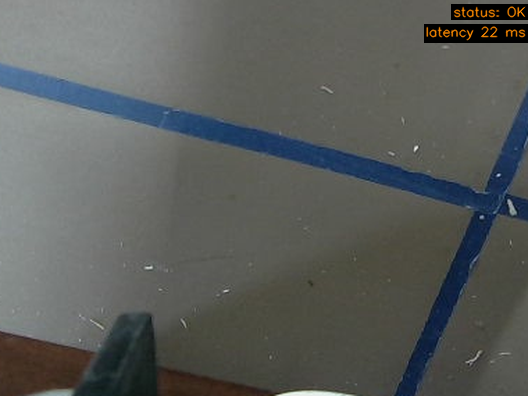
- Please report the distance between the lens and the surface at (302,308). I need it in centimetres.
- 30.4 cm
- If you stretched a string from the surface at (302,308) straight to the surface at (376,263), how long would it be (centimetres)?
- 4.2 cm
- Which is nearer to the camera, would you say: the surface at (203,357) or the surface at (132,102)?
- The surface at (132,102)
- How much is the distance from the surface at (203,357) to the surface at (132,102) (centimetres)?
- 13.1 cm
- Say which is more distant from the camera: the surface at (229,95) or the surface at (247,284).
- The surface at (247,284)
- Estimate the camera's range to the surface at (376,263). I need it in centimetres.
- 28.9 cm
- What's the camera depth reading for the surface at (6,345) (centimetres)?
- 28.3 cm
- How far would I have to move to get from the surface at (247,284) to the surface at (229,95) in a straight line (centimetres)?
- 9.0 cm
